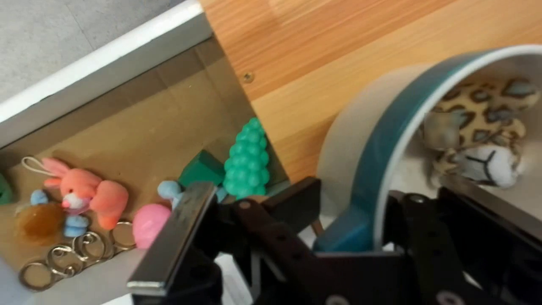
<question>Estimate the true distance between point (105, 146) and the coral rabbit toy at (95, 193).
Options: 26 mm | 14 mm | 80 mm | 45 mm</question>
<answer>45 mm</answer>
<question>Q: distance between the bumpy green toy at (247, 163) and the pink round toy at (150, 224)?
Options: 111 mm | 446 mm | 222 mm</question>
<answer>111 mm</answer>
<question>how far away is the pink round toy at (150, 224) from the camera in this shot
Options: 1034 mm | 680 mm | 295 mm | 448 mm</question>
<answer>295 mm</answer>
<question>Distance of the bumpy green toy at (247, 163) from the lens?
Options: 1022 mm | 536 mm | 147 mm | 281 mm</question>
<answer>281 mm</answer>
